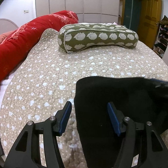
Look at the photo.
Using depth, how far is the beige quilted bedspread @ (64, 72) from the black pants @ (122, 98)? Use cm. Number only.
18.1
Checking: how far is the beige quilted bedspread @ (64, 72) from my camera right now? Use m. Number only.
0.240
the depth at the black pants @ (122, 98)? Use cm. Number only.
13.5
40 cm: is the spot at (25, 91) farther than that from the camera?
no
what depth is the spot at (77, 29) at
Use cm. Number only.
26.0
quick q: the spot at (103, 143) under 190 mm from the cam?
yes
